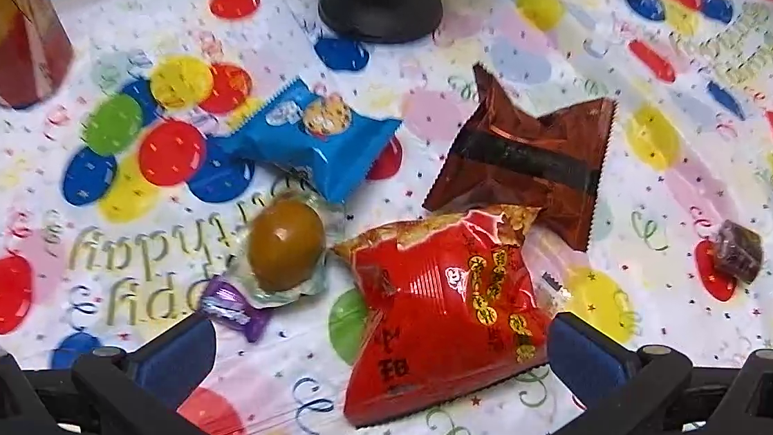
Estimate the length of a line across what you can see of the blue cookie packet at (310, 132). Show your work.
Physical size ≈ 4.6 cm
Endpoints: (292, 169), (329, 94)
Size in pixels = √((329 - 292)² + (169 - 94)²) = 84 px
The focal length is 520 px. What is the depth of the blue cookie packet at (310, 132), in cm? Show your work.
Distance from the camera = focal length · physical size / size in pixels = 520 · 4.6 / 84 = 28.5 cm
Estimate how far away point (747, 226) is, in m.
0.286
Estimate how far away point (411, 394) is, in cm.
20.9
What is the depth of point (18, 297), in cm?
23.9
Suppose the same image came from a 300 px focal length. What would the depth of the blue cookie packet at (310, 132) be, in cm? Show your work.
Distance from the camera = focal length · physical size / size in pixels = 300 · 4.6 / 84 = 16.4 cm
